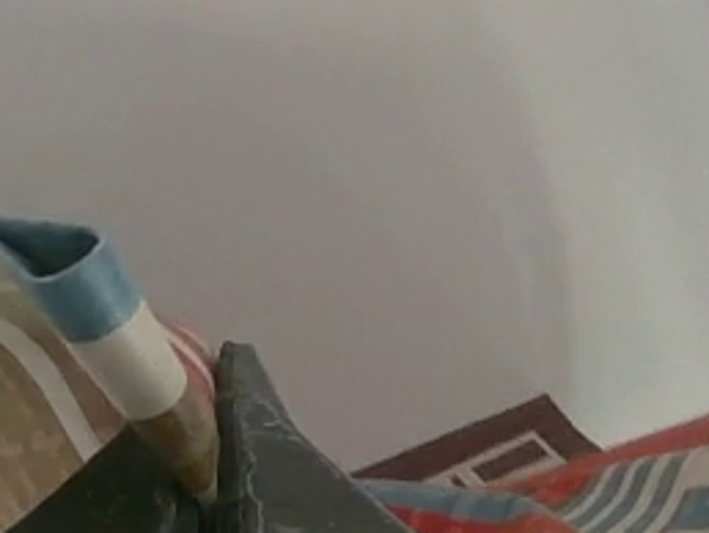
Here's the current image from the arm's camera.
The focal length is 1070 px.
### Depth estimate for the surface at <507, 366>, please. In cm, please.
About 69.6 centimeters.

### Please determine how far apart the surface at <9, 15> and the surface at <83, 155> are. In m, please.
About 0.083 meters.

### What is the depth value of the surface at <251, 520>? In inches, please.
About 3.4 inches.

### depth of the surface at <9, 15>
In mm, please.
About 539 millimeters.

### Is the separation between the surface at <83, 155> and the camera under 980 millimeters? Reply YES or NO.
YES.

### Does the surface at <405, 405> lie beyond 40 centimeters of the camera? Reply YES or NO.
YES.

